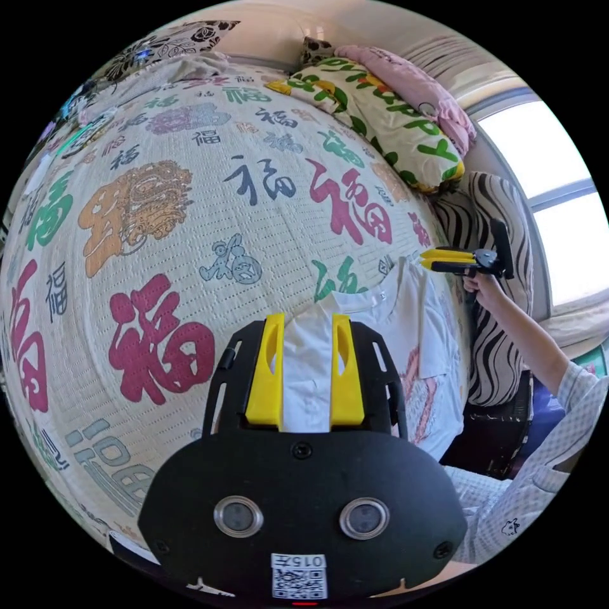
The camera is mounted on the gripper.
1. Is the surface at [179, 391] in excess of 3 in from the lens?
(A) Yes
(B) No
(A)
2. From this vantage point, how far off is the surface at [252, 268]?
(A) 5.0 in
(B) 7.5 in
(B)
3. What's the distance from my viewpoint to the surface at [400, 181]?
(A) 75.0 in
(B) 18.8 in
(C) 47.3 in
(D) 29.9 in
(B)
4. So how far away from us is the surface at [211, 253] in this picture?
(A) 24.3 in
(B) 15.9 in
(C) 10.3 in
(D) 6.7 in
(D)
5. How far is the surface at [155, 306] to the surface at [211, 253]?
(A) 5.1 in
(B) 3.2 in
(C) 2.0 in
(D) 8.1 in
(B)
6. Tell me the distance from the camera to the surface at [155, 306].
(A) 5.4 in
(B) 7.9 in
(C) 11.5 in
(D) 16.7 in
(A)
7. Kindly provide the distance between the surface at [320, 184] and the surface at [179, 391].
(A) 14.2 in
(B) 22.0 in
(A)
